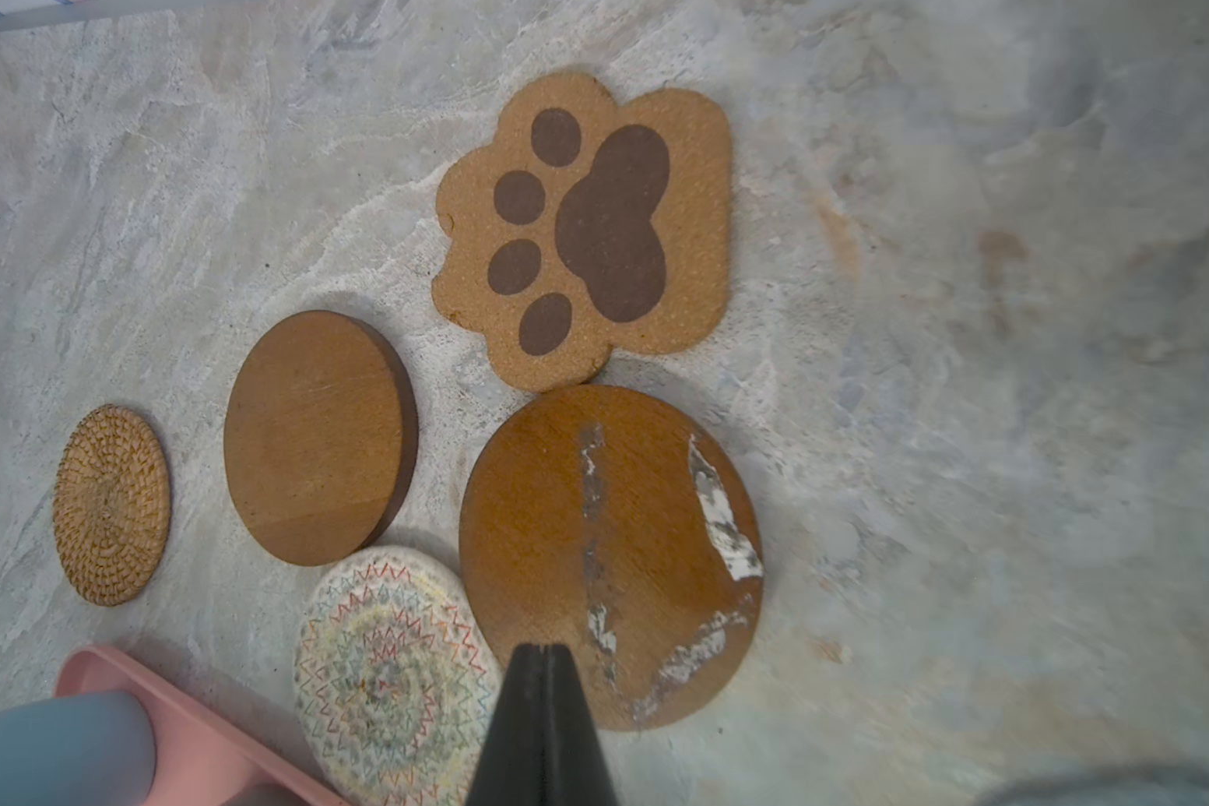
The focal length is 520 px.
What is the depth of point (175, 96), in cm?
31.9
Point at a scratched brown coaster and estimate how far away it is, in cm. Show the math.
Location: (608, 522)
Endpoints: (477, 461), (750, 640)
Size in pixels = √((750 - 477)² + (640 - 461)²) = 326 px
Real size ≈ 10.9 cm
Depth = focal length · real size / size in pixels = 520 · 10.9 / 326 = 17.4 cm
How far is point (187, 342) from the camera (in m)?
0.296
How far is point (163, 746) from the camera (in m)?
0.273
